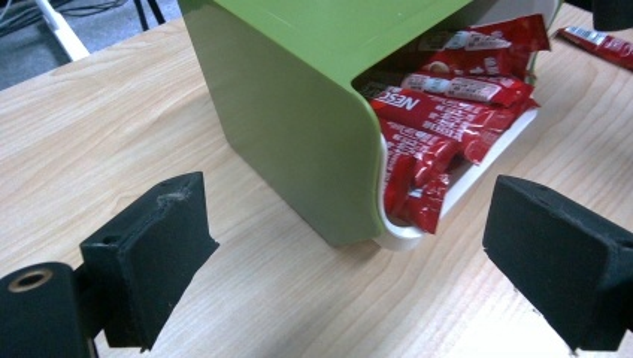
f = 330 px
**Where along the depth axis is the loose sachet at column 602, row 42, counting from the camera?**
30.9 cm.

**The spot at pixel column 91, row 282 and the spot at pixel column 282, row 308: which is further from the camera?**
The spot at pixel column 282, row 308.

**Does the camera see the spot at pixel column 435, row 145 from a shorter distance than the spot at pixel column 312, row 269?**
Yes.

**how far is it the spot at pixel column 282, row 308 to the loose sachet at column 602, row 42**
37.9 cm.

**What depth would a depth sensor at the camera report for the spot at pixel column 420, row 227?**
14.3 cm.

